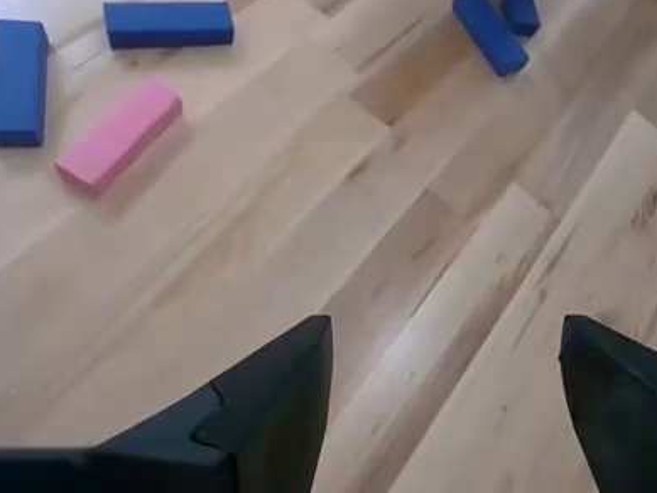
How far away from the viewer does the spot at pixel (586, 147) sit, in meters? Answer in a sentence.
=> I'd estimate 0.403 m.
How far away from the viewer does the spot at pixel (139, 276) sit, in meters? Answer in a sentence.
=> I'd estimate 0.306 m.
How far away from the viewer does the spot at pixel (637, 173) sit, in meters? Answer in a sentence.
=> I'd estimate 0.402 m.
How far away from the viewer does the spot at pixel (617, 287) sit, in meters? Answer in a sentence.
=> I'd estimate 0.355 m.
